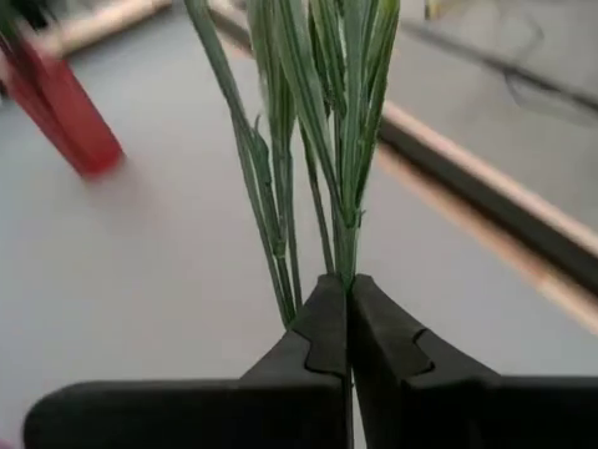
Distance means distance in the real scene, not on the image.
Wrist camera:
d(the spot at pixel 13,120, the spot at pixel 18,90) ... 21.5 cm
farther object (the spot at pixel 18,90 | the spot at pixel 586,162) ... The spot at pixel 586,162
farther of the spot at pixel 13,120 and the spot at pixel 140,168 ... The spot at pixel 13,120
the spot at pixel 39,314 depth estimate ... 33.0 cm
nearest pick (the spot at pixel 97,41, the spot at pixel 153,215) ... The spot at pixel 153,215
